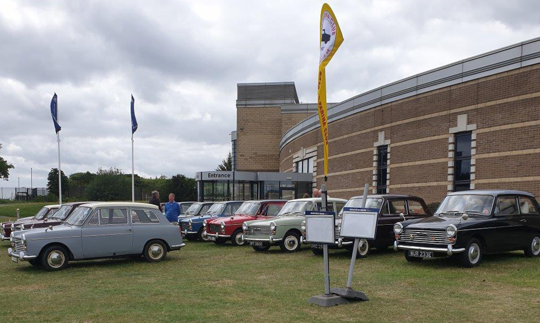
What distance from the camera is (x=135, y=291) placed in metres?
8.91

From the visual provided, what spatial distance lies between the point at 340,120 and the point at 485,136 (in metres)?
11.6

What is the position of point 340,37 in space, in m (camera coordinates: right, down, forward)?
(1.24, -2.17, 8.78)

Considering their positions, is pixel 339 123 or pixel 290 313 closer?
pixel 290 313

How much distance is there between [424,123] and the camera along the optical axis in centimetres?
2291

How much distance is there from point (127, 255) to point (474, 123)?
14.5m

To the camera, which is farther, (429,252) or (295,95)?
(295,95)

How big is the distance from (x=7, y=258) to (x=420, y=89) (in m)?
17.9

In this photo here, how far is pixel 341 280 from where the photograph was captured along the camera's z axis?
9.68 m

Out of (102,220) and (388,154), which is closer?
(102,220)

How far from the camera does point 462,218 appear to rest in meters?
11.2

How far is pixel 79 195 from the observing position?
72875 millimetres

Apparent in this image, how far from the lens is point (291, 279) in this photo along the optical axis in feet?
32.6

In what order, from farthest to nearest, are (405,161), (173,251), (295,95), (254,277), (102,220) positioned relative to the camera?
1. (295,95)
2. (405,161)
3. (173,251)
4. (102,220)
5. (254,277)

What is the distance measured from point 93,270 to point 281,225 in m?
5.48

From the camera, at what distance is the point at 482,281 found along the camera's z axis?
9242 mm

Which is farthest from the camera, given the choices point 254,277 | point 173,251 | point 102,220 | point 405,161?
point 405,161

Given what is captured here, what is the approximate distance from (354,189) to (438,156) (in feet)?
24.1

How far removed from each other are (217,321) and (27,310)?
121 inches

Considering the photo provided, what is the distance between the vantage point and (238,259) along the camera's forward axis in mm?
13406

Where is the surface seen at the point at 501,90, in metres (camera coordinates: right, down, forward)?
(8.81, -2.69, 19.08)

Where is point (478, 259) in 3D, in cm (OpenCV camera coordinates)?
(449, 211, 1083)

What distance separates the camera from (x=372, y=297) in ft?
26.2
